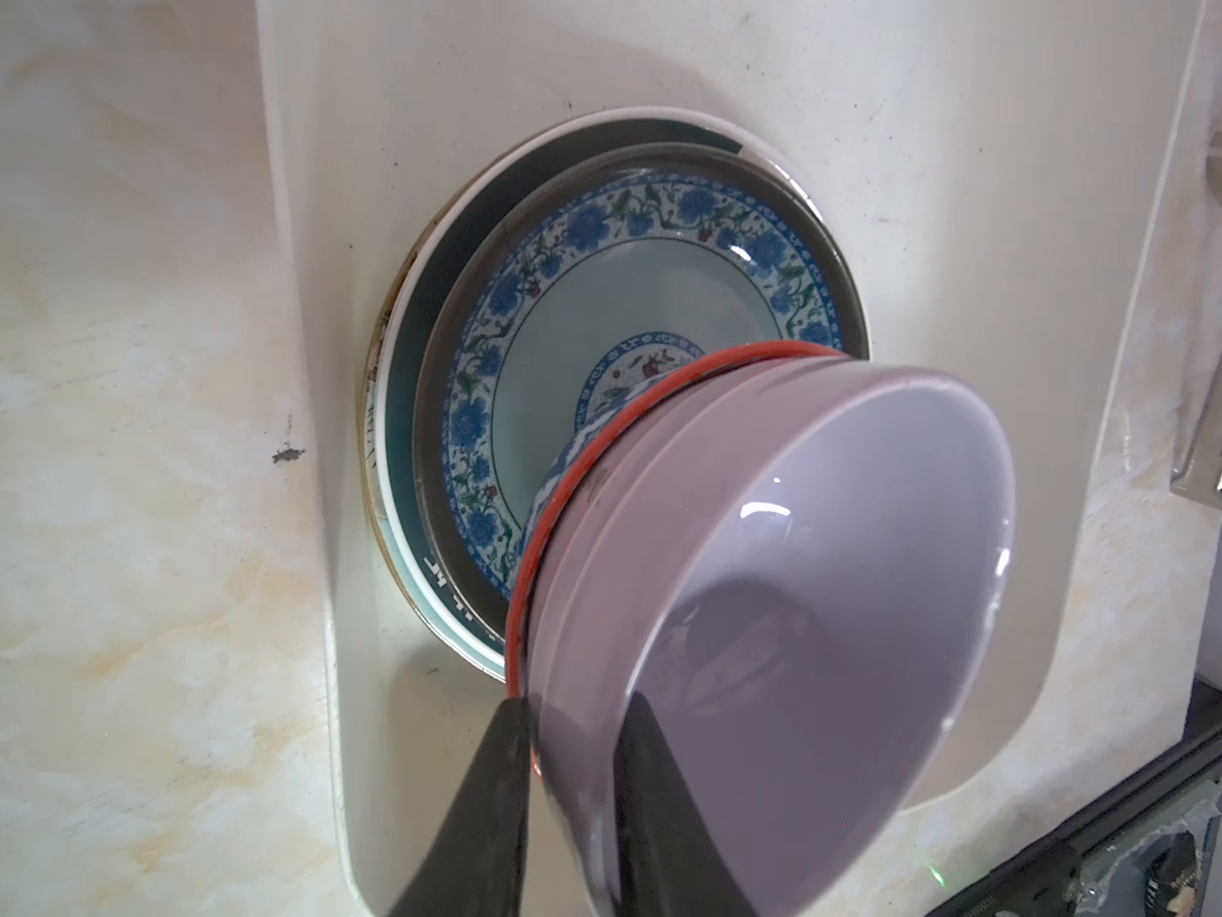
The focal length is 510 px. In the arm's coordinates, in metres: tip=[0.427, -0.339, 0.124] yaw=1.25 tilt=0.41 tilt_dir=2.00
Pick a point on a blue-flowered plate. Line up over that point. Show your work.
Blue-flowered plate: at (664, 259)
Where the gripper would land: (560, 738)
Gap right in the picture: about 0.057 m
Gap up in the picture: about 0.089 m
Picture right, in the arm's axes = (cos(yaw), sin(yaw)) = (cos(1.25), sin(1.25)) = (0.315, 0.949)
Picture up, in the arm's axes = (-sin(yaw), cos(yaw)) = (-0.949, 0.315)
Move = gap right * picture right + gap up * picture up = 0.057 * (0.315, 0.949) + 0.089 * (-0.949, 0.315) = (-0.067, 0.082) m
Target = tip + move = (0.427, -0.339) + (-0.067, 0.082) = (0.360, -0.257) m
Length of the move = sqrt((-0.067)^2 + 0.082^2) = 0.106 m
Lined up before moving (within 0.02 m)? 0.106 >= 0.02, so no
